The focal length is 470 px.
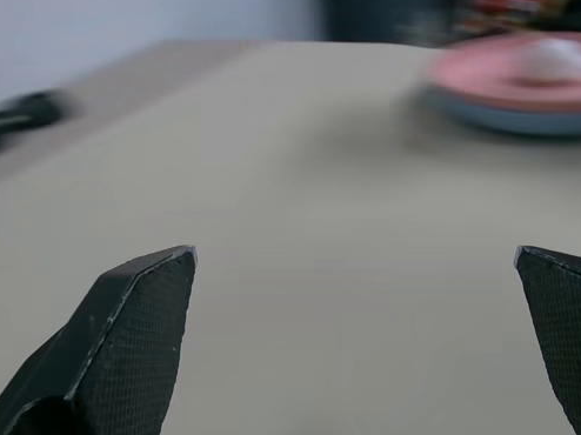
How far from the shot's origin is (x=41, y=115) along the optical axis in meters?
0.493

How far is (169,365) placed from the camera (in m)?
0.086

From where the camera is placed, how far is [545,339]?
0.290 feet

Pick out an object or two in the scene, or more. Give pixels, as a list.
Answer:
- light blue plate [539,118]

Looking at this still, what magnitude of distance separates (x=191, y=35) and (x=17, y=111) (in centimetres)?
40.1

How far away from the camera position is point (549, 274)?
86 millimetres

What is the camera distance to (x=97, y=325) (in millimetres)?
66

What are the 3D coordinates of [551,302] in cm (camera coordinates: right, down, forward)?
(5.0, 1.6, 8.6)

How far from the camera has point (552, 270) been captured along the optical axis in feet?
0.281

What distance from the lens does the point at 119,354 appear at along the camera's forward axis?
6.7cm

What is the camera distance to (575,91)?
383mm

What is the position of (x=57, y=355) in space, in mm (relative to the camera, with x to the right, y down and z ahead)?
(-31, 18, 62)
